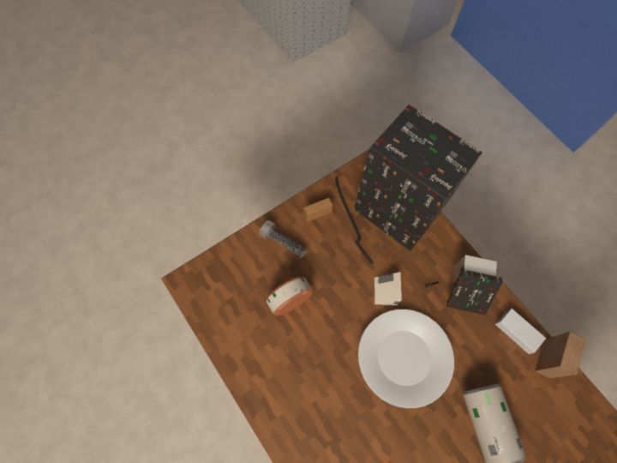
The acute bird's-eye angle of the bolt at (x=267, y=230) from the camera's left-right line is 34 degrees.
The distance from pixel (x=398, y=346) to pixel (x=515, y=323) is 0.223 metres.
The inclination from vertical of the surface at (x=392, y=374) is 90 degrees.
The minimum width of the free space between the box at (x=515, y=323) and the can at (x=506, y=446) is 0.097 metres.
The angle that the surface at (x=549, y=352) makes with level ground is 90 degrees.
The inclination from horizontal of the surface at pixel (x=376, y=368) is 22 degrees.
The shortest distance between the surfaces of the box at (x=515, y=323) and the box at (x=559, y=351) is 0.007 metres.
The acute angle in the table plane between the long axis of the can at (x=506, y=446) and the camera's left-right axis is 77 degrees.
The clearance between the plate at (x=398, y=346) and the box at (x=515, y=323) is 0.104 metres.
